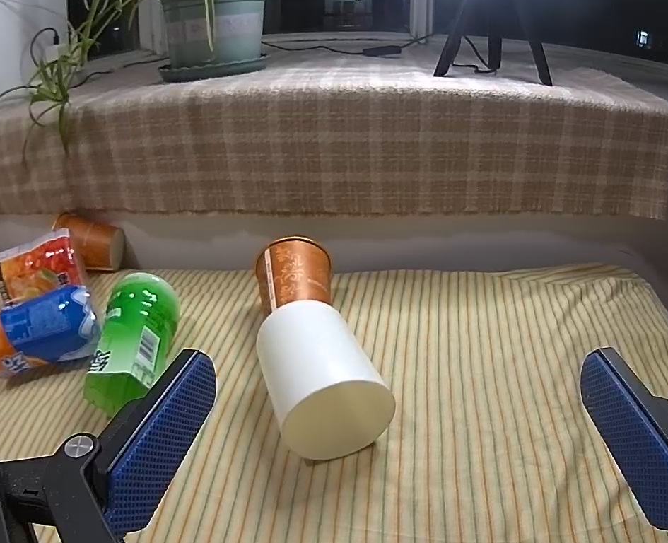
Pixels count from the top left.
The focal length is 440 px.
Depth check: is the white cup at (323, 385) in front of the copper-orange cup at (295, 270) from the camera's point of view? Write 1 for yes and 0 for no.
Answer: 1
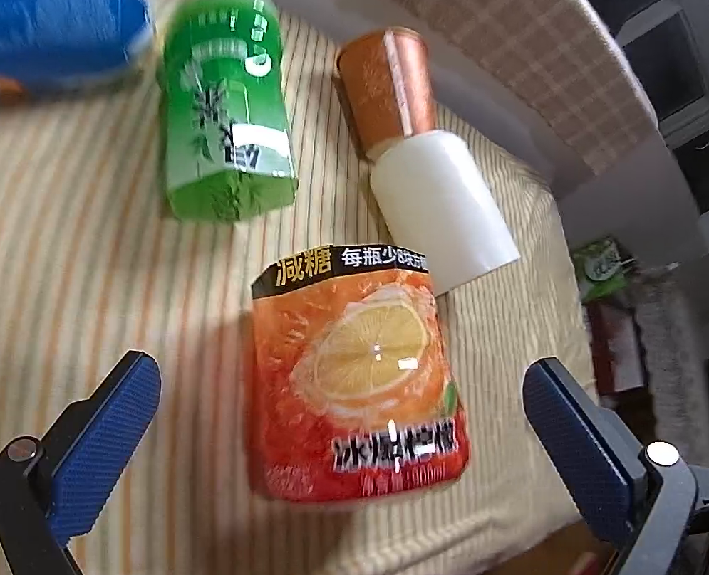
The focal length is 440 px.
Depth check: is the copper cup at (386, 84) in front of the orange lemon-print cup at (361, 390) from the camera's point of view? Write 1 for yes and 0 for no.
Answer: 0
